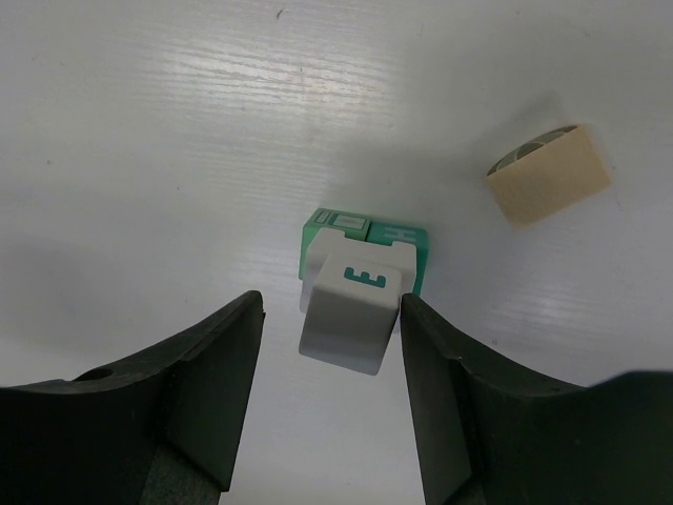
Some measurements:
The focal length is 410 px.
As the crow flies, the spot at (417, 145) to the wood block tower at (363, 279) is 0.086 meters.
The z-distance from the camera to the spot at (49, 20) is 0.205 meters.
Out of the spot at (565, 237) and the wood block tower at (363, 279), the one further from the camera is the spot at (565, 237).
Looking at the spot at (182, 192) and the spot at (608, 101), the one further back is the spot at (182, 192).
The spot at (417, 145) lies at roughly 0.201 meters from the camera.
Judging by eye, the spot at (456, 196) is 0.207 meters from the camera.
